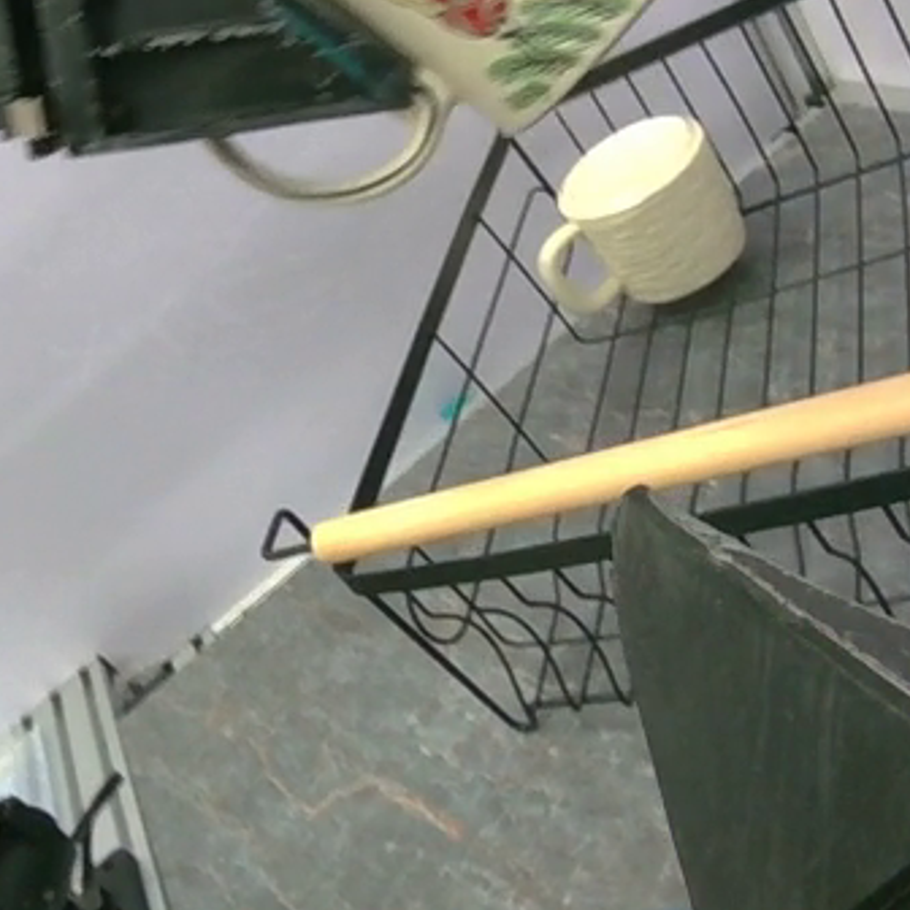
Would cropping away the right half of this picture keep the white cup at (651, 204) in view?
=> no
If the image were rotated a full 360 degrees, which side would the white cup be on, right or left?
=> right
